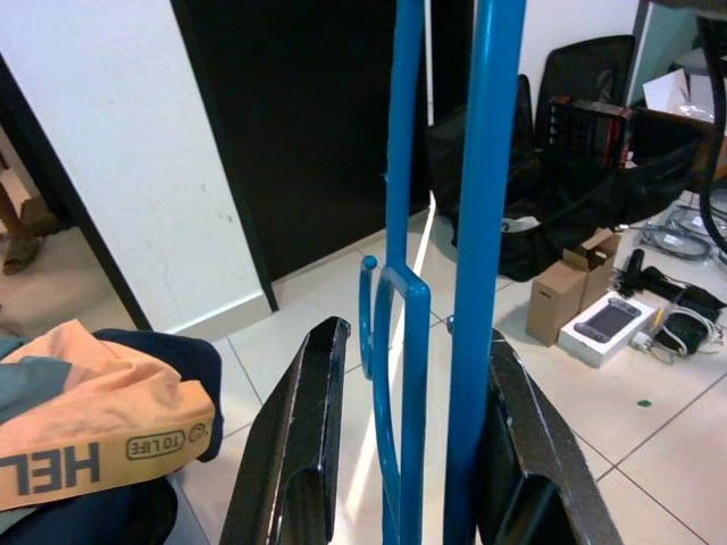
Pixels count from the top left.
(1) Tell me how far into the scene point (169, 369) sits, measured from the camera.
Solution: 0.367 metres
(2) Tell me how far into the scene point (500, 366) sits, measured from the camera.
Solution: 0.084 metres
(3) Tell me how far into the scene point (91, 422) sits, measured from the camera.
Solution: 0.279 metres
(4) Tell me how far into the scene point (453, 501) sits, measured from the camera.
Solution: 0.078 metres
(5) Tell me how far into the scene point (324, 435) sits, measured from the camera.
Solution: 0.071 metres
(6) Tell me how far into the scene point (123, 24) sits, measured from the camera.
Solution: 0.946 metres
